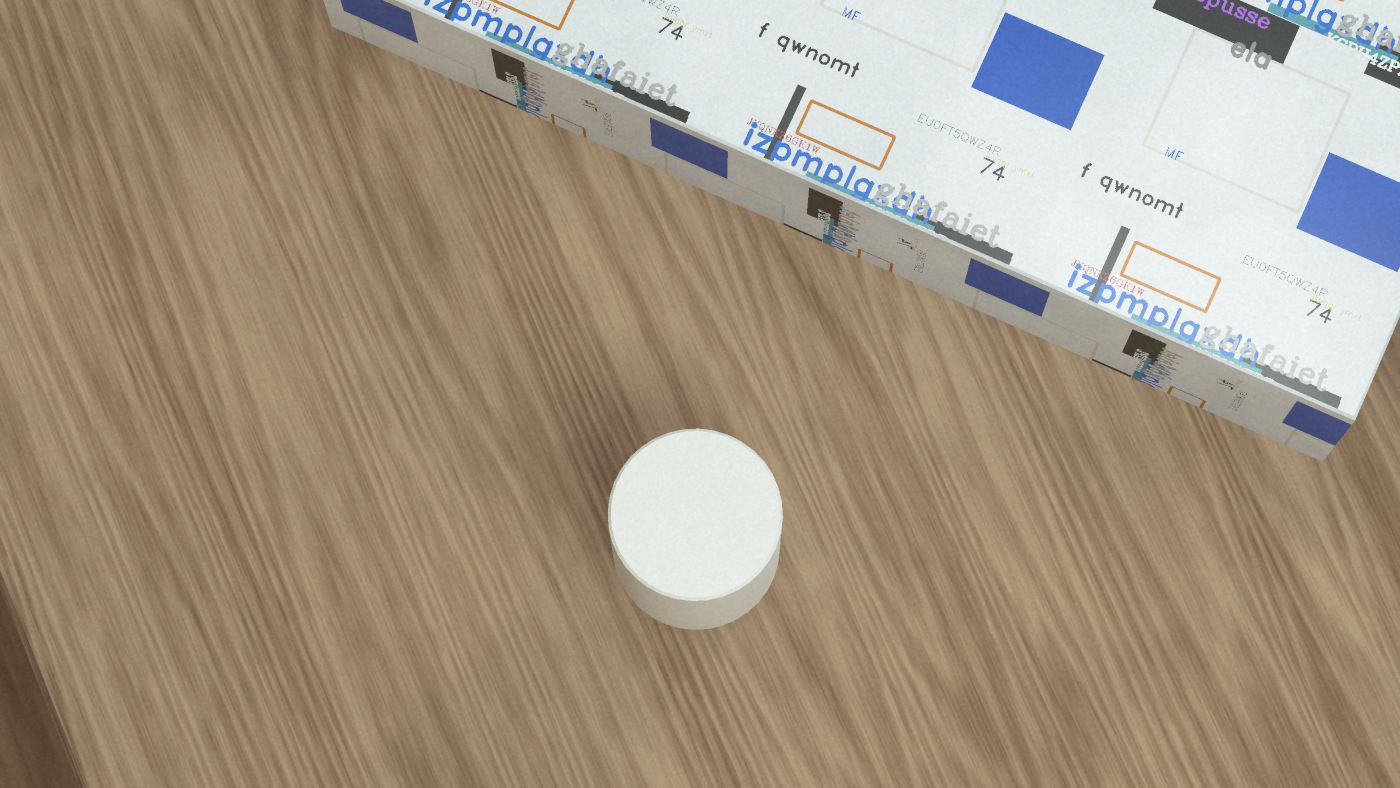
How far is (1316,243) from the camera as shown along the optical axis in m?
1.023

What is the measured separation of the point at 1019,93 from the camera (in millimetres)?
1032

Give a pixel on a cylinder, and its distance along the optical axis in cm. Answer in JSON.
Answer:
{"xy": [695, 528], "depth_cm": 101.4}

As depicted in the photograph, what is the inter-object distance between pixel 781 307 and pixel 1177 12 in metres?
0.134

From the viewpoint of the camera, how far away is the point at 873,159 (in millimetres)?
1028

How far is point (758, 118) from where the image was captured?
40.57 inches

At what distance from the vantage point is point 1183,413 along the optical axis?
1.073 m

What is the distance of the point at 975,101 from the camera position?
103.1 centimetres

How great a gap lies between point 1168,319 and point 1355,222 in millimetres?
55

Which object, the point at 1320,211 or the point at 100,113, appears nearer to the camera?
the point at 1320,211

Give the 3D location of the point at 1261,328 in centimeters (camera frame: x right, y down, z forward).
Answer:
(14.4, -1.7, 101.9)

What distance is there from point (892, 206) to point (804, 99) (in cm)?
3.6

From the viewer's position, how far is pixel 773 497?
1.016m

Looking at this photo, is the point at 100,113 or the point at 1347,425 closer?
the point at 1347,425

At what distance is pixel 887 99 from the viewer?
1031 mm

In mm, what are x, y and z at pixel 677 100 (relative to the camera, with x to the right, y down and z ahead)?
(-6, -76, 1032)

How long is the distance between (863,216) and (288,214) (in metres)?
0.162
